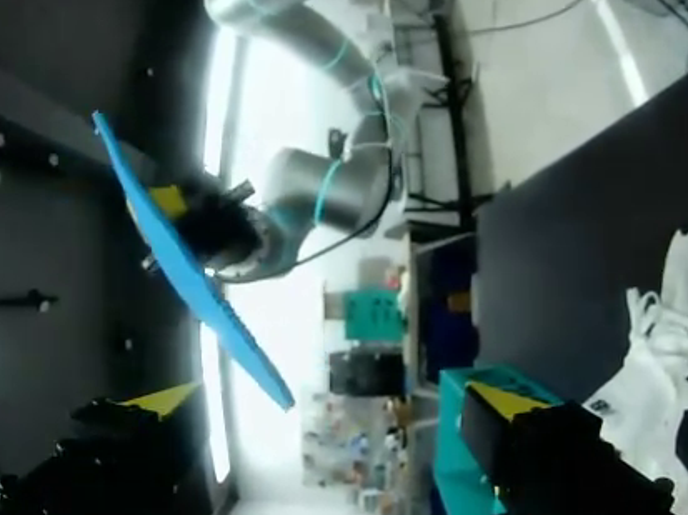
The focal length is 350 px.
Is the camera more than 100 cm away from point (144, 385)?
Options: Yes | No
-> Yes
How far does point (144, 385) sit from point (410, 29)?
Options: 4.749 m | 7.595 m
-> 4.749 m
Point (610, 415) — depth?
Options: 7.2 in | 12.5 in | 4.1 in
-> 7.2 in
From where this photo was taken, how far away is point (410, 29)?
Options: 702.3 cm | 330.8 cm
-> 330.8 cm
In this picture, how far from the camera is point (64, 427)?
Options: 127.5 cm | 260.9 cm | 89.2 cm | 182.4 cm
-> 182.4 cm
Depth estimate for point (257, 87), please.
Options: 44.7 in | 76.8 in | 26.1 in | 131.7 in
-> 131.7 in
